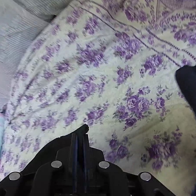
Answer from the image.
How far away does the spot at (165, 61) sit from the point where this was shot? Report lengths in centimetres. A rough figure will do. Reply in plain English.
The distance between the lens and the spot at (165, 61) is 23 centimeters.
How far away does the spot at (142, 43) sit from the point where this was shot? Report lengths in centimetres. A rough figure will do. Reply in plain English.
The distance between the lens and the spot at (142, 43) is 28 centimeters.
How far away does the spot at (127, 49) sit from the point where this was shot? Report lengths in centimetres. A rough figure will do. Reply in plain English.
The distance between the lens and the spot at (127, 49) is 30 centimeters.
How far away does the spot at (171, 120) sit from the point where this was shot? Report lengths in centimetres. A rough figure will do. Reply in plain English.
The distance between the lens and the spot at (171, 120) is 17 centimeters.
